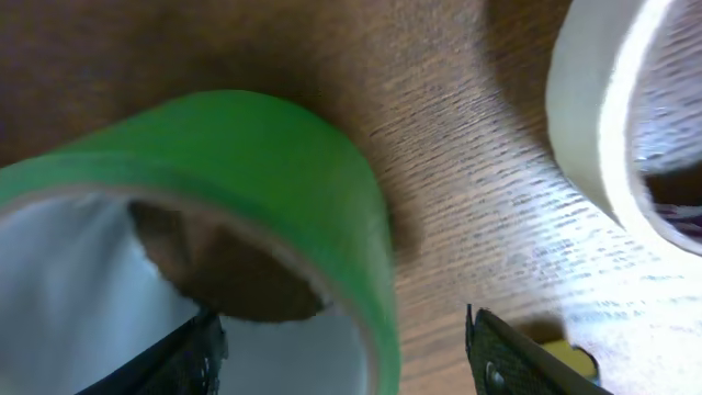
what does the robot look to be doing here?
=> It seems to be moving in to grasp a ring-shaped object on a wooden surface.
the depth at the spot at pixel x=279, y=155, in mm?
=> 69 millimetres
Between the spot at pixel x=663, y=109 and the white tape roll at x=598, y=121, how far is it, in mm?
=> 40 millimetres
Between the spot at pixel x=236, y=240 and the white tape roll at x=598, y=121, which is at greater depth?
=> The spot at pixel x=236, y=240
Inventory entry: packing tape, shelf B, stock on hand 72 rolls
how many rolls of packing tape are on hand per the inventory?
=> 72 rolls
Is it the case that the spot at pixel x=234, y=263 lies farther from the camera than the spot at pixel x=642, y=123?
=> Yes
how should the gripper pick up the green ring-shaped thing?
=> Pinch its wall, one jaw inside
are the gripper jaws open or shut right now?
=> The jaws are open, with a clear gap between them.
